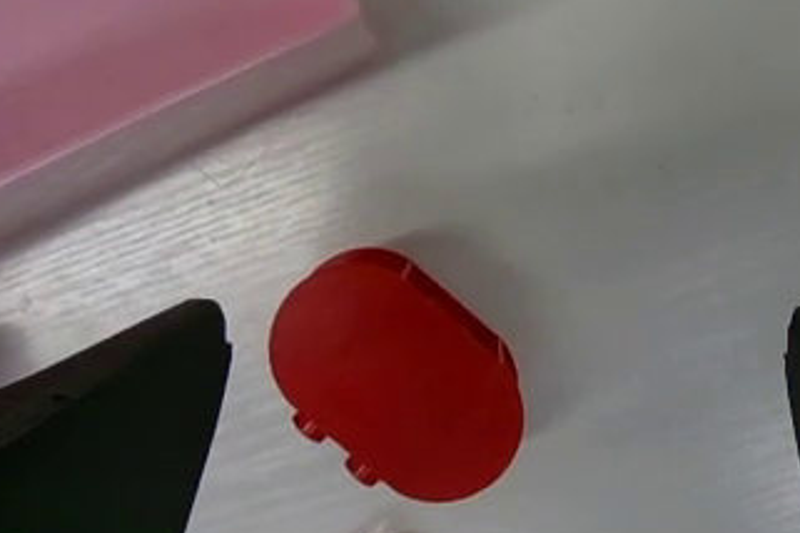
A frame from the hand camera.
- gripper close to the rounded red lego at column 397, row 377: should it move right or left to line up?
= left
- Is a 67 mm forward movement of the gripper going to undershoot the rounded red lego at column 397, row 377 with the fingertips? Yes or no?
= No.
